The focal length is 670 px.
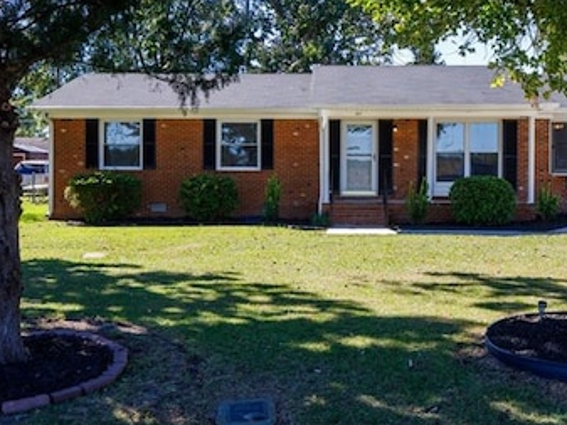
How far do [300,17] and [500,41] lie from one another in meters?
22.9

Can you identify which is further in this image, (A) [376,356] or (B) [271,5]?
(B) [271,5]

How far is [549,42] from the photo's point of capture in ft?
28.1

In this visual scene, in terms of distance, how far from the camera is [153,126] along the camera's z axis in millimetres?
18086

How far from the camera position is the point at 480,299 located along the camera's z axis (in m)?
7.72

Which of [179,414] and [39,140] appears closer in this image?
[179,414]

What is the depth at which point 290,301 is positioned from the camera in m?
7.72

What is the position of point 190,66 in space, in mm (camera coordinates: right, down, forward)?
(-746, -1193, 5477)

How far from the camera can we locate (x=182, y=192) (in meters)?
17.2

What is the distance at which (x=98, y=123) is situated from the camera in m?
18.2

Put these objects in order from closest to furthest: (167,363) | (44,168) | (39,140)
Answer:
(167,363)
(44,168)
(39,140)

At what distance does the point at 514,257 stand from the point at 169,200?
9.99 m

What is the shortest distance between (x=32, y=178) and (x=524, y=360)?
3768 cm

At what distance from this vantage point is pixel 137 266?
1058cm

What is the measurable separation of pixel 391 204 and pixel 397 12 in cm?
924

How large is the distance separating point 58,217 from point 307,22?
16.5m

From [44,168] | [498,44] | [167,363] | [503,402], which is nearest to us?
[503,402]

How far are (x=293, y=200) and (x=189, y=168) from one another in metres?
2.92

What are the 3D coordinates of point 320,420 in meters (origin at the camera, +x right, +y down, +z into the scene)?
(0.23, 1.29, 4.13)

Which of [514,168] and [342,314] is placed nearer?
[342,314]

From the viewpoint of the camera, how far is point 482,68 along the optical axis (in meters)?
19.4

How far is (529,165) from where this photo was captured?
16.6 meters

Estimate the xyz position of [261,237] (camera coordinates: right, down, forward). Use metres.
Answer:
(-0.44, 0.53, 14.02)
